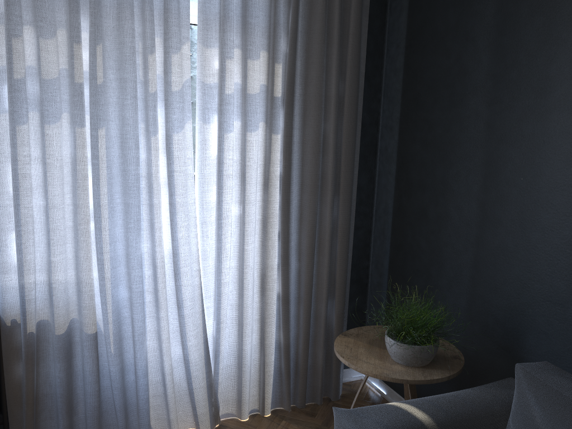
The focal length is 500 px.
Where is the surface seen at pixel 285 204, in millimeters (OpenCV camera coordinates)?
(-4, -94, 2631)

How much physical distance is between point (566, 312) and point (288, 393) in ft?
5.09

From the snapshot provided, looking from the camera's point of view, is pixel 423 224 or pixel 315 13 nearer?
pixel 315 13

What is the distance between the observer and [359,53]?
2666mm

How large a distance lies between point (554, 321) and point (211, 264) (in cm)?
158

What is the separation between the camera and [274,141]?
255 centimetres

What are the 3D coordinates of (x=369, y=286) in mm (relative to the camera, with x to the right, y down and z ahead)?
(541, 414, 3208)

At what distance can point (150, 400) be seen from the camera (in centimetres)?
252

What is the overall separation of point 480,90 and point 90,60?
69.1 inches

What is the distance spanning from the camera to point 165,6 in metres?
2.22

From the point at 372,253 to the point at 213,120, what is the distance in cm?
136

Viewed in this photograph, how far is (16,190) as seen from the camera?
211 cm

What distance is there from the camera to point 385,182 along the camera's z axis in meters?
3.00

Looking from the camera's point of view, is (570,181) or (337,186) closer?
(570,181)

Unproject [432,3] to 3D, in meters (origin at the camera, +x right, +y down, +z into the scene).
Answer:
(0.76, -1.13, 2.57)

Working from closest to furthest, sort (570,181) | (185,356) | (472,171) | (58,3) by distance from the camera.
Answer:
(570,181)
(58,3)
(472,171)
(185,356)

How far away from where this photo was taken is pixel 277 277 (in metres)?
2.74

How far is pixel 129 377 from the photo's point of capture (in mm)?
2484

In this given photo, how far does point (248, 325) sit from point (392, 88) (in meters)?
1.60

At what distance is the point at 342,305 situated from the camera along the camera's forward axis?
2.90 m

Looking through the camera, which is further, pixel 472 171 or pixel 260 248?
pixel 260 248

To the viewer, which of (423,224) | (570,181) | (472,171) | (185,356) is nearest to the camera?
(570,181)

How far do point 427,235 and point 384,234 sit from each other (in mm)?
400
